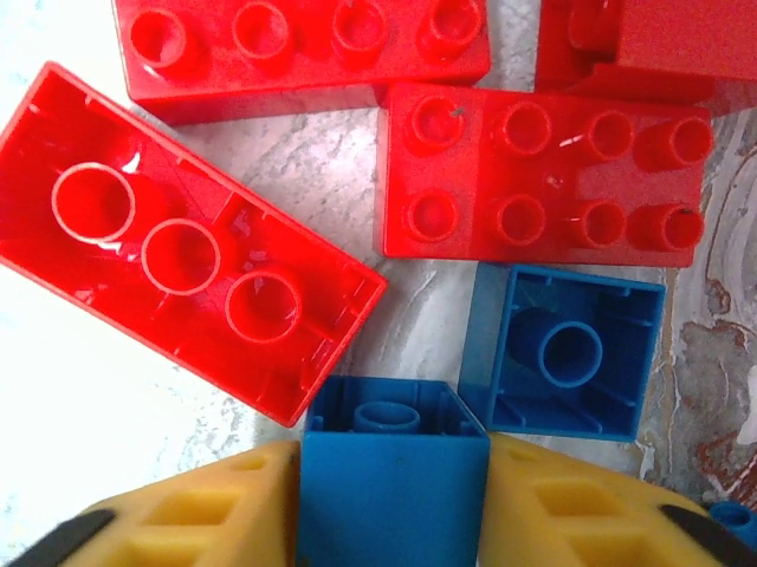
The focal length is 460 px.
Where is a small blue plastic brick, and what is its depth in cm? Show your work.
Pixel: (558, 353)
Edge pixels: (466, 341), (650, 368)
Apparent span = √((650 − 466)² + (368 − 341)²) = 186 px
Physical span ≈ 3.6 cm
Distance = focal length × physical span ÷ apparent span = 460 × 3.6 ÷ 186 = 8.9 cm
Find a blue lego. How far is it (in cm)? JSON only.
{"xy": [735, 516], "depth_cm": 11.6}
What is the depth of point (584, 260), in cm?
9.0
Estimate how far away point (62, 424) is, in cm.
9.9
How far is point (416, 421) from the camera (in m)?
0.088
